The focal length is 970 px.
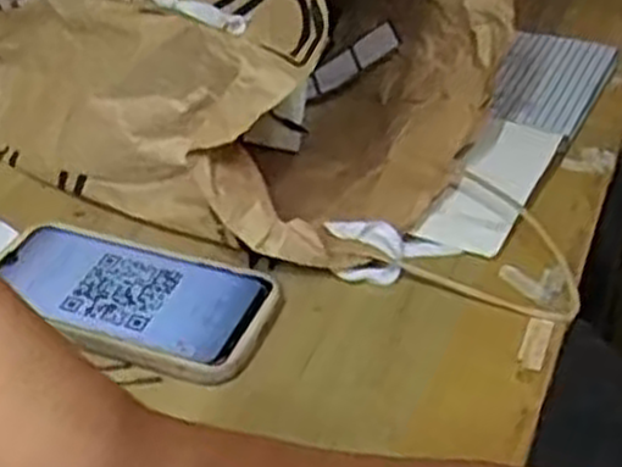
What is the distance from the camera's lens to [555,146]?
638 mm

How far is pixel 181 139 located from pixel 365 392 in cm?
17.8

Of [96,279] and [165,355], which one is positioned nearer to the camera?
[165,355]

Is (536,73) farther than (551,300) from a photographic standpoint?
Yes

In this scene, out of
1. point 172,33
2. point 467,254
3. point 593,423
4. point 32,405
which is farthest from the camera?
point 593,423

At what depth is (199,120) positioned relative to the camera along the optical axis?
1.772ft

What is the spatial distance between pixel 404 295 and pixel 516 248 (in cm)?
7.7

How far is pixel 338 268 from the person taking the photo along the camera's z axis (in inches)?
21.20

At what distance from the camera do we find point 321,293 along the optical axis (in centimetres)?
53.2

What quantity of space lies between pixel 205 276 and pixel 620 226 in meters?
0.940

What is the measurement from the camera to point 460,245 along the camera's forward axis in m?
0.563

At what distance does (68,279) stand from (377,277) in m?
0.169

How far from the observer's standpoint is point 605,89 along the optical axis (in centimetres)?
71.4

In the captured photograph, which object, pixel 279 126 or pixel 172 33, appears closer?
pixel 172 33

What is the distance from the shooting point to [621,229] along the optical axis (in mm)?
1344

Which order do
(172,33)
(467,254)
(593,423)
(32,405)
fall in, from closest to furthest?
1. (32,405)
2. (172,33)
3. (467,254)
4. (593,423)

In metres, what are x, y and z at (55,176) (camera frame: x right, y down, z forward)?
(-0.162, -0.036, 0.605)

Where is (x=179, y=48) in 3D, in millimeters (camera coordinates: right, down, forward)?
(-68, -97, 501)

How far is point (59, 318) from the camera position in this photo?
505 mm

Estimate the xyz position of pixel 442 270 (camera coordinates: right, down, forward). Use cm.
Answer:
(7.2, 2.0, 54.4)

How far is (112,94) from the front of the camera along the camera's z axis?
54.2 cm

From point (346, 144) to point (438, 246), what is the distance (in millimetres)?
113

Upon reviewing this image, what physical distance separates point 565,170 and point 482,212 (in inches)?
3.16
